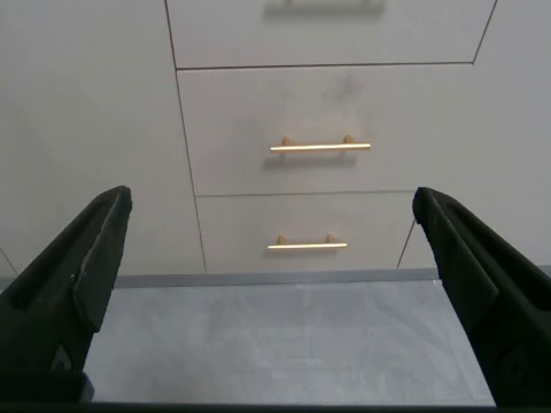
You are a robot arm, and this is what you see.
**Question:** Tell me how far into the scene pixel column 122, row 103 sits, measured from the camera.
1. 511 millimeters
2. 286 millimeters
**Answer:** 1

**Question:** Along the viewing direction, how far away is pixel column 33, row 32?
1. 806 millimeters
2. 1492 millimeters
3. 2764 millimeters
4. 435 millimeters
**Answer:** 4

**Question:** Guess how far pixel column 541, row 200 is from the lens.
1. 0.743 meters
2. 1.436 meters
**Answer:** 1

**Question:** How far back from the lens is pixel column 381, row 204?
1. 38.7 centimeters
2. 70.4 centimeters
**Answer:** 2

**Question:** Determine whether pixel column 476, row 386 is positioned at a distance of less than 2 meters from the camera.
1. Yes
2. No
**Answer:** 1

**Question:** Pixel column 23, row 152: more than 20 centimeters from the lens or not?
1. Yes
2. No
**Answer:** 1

